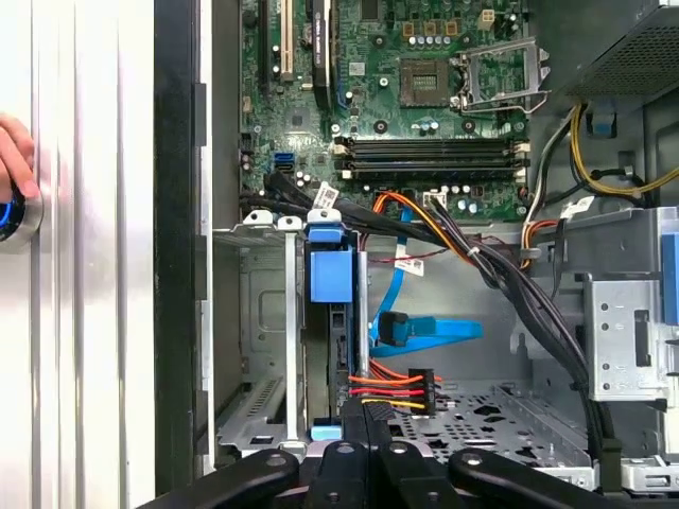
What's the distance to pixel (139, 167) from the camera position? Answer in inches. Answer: The depth is 15.2 in.
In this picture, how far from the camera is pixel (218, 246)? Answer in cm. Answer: Roughly 30.0 cm from the viewpoint.
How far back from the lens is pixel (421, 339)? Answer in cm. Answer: Its depth is about 26.0 cm.
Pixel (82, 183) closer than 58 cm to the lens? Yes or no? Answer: Yes.
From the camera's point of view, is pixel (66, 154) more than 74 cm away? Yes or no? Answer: No.
